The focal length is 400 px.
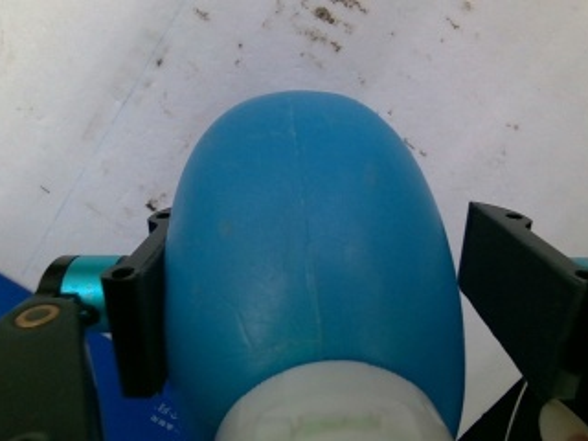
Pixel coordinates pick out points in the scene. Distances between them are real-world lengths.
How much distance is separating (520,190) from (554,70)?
65 millimetres

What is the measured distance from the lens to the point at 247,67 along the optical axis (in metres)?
0.203

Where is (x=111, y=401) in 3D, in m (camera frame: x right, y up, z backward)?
(-0.095, -0.094, -0.207)

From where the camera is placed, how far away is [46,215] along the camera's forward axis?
221 millimetres

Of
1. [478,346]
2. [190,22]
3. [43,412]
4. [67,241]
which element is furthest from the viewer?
[478,346]

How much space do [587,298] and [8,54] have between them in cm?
25.1

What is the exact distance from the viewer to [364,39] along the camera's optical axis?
201 millimetres

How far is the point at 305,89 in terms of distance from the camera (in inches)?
8.14

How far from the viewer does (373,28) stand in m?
0.200

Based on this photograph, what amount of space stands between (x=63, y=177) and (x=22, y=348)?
7.11 inches

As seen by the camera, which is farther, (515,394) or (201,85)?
(515,394)

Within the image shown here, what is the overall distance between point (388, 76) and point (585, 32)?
0.343 feet

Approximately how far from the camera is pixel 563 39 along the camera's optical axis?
0.670 feet

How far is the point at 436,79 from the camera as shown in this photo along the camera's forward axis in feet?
0.681

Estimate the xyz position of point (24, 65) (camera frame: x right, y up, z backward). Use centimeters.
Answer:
(-13.5, 7.8, -19.9)

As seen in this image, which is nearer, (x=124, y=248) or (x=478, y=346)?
(x=124, y=248)

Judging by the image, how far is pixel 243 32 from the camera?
19.8 centimetres
